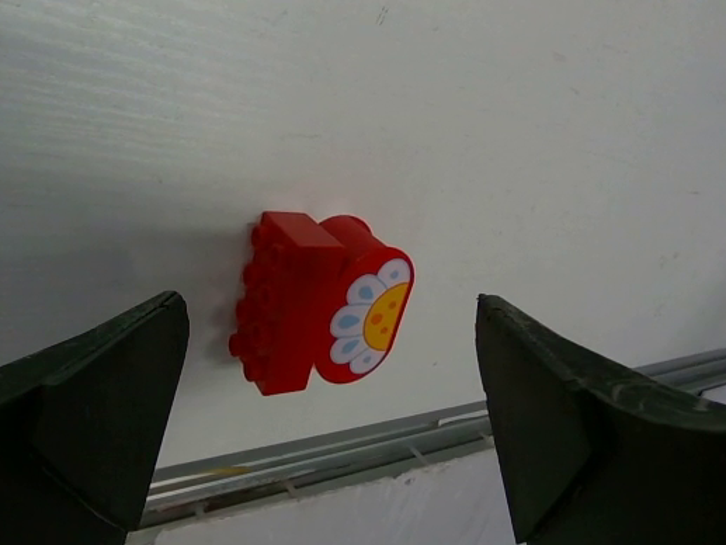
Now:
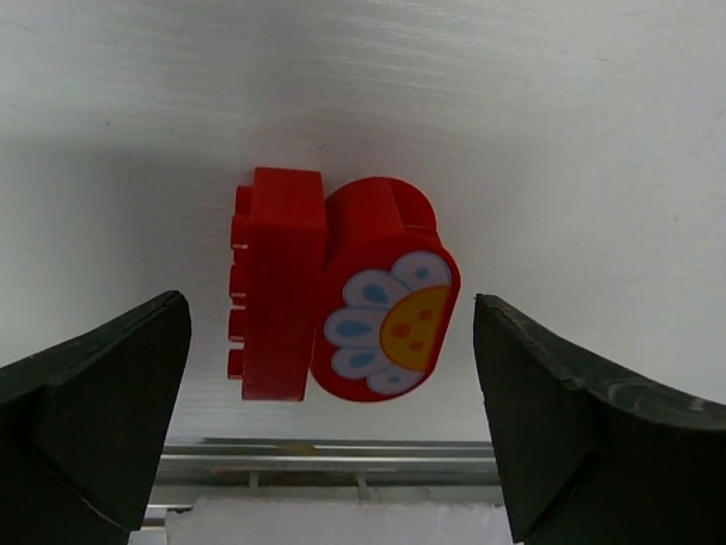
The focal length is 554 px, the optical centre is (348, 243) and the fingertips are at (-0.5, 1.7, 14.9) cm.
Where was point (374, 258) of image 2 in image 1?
[369, 265]
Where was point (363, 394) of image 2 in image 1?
[345, 375]
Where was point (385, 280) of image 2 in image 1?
[373, 281]
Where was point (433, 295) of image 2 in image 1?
[398, 290]
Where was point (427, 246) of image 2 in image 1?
[399, 254]
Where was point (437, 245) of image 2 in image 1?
[403, 252]
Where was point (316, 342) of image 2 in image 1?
[323, 335]
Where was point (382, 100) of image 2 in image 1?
[348, 145]
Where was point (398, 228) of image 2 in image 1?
[380, 244]
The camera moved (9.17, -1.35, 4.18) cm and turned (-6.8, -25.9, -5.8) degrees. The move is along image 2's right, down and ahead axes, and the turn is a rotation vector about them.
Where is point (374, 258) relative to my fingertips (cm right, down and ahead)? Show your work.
In image 1: (369, 265)
Lens distortion: small
Without the rotation = (369, 265) rotated by (6.8, 25.9, 5.8) degrees = (644, 213)
Disparity in x = 644 - 374 = 270 px
Pixels from centre = 644 - 348 = 296 px
Depth = (focal length × move right - pixels from centre × move ahead) / disparity = (554 × 9.17 - 296 × 4.18) / 270 = (5080.18 - 1237.28) / 270 = 3842.9 / 270 = 14.2 cm
Right of the camera = (x - centre x) × depth / focal length = (374 - 348) × 14.2 / 554 = 0.7 cm
Down from the camera = (y - centre y) × depth / focal length = (258 - 243) × 14.2 / 554 = 0.4 cm
Offset = (right, down, depth) - fingertips = (0.7, 0.4, 14.2) - (-0.5, 1.7, 14.9) = (1.2, -1.3, -0.7) cm
If I closed now, would that point be between the fingertips? maybe
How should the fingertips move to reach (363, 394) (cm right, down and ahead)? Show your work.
In image 1: (345, 375)
Lens distortion: small
Without the rotation = (345, 375) rotated by (6.8, 25.9, 5.8) degrees = (598, 328)
Disparity in x = 598 - 363 = 235 px
Pixels from centre = 598 - 348 = 250 px
Depth = (focal length × move right - pixels from centre × move ahead) / disparity = (554 × 9.17 - 250 × 4.18) / 235 = (5080.18 - 1045) / 235 = 4035.18 / 235 = 17.2 cm
Right of the camera = (x - centre x) × depth / focal length = (363 - 348) × 17.2 / 554 = 0.5 cm
Down from the camera = (y - centre y) × depth / focal length = (394 - 243) × 17.2 / 554 = 4.7 cm
Offset = (right, down, depth) - fingertips = (0.5, 4.7, 17.2) - (-0.5, 1.7, 14.9) = (1.0, 3.0, 2.3) cm
If I closed now, would that point be between the fingertips? no
